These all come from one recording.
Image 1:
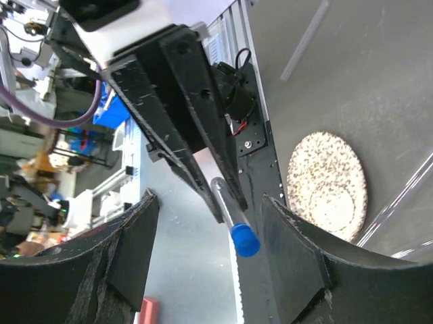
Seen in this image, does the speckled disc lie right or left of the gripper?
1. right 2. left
1.
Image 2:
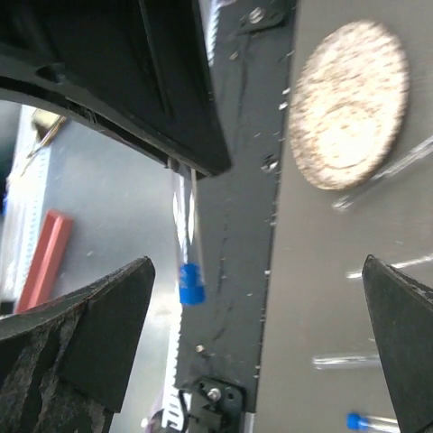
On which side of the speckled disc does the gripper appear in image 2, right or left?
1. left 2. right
1.
